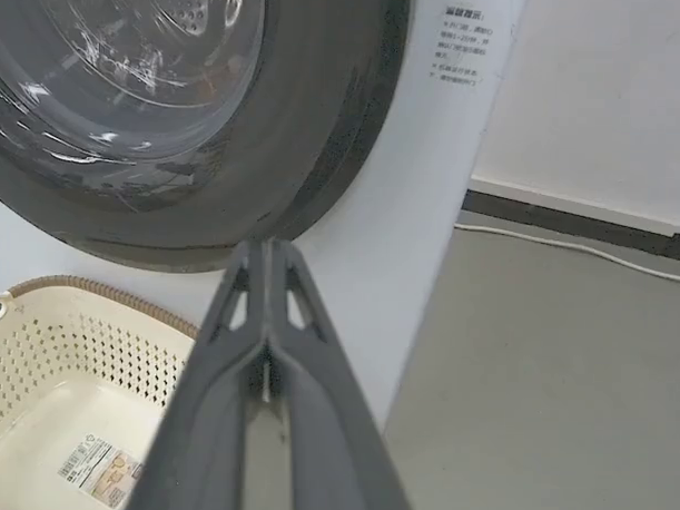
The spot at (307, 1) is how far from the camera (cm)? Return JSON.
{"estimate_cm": 32.2}
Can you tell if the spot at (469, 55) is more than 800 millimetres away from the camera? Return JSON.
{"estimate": false}
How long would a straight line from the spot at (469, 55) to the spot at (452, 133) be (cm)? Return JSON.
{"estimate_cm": 5.4}
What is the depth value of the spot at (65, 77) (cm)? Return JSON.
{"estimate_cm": 48.1}
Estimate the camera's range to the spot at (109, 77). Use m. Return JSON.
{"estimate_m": 0.470}
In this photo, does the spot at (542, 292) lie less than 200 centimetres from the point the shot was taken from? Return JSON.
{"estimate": true}
